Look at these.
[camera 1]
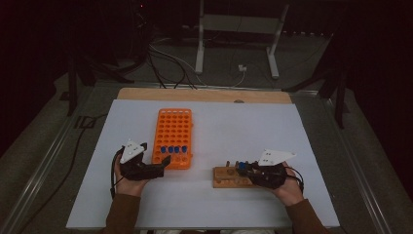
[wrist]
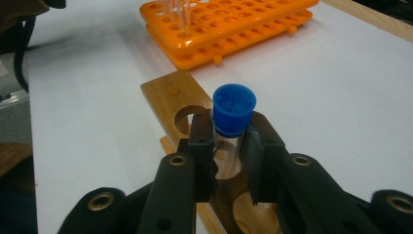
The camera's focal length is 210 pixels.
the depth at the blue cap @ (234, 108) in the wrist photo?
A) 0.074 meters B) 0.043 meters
A
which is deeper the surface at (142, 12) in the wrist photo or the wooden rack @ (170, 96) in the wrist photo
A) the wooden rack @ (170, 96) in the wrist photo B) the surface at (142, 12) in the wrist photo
B
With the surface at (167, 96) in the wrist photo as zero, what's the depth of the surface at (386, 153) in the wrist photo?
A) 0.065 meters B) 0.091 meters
A
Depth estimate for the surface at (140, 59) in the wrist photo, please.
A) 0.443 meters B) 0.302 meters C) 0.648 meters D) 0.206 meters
B
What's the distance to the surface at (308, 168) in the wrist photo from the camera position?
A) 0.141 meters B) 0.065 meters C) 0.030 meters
B
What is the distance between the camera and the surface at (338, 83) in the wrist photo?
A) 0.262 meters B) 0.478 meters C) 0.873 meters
A
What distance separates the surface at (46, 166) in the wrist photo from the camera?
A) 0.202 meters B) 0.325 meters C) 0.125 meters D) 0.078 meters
A
